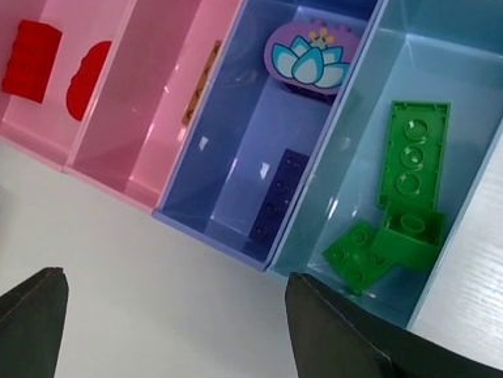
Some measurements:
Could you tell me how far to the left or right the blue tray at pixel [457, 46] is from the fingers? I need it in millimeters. Looks like 167 millimeters right.
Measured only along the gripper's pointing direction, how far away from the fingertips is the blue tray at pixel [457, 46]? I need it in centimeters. Looks like 18.7 centimeters.
